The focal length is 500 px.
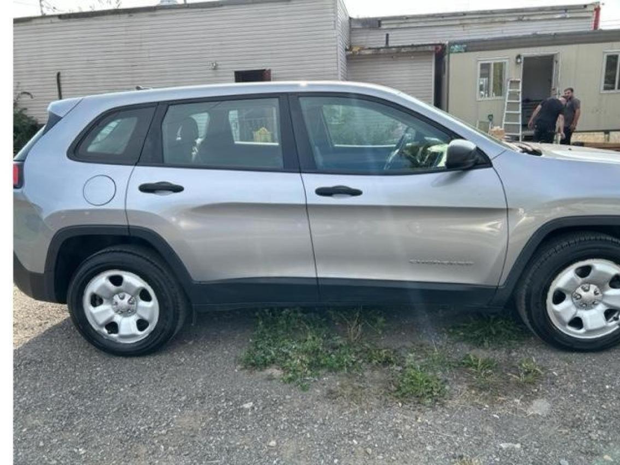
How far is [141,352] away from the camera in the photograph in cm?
333

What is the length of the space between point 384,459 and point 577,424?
3.33ft

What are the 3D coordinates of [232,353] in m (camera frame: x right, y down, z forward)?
(-0.52, 0.81, 3.35)

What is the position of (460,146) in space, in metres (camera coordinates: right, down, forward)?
(0.85, -0.48, 2.77)

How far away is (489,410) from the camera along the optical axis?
8.58 feet

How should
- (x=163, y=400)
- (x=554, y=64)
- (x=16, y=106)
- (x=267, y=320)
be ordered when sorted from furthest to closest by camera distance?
(x=16, y=106)
(x=554, y=64)
(x=267, y=320)
(x=163, y=400)

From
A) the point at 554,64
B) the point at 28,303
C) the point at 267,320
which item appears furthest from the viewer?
the point at 554,64

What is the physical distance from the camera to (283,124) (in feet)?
10.2

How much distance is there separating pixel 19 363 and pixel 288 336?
5.89ft

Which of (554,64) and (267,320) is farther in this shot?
(554,64)

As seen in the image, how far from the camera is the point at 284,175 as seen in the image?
302 cm

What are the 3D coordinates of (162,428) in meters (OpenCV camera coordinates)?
(-0.77, 1.03, 2.63)

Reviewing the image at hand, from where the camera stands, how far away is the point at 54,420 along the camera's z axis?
277 centimetres

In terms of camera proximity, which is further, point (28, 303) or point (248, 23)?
point (248, 23)

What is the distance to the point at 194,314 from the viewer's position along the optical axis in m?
3.53

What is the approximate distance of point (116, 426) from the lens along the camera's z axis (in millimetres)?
2671

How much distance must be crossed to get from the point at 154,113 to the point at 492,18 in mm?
16993

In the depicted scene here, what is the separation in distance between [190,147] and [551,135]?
10.3m

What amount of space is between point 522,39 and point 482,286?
1370cm

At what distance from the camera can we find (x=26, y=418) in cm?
279

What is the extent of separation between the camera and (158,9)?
51.6ft

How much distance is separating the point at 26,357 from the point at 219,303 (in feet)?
4.60
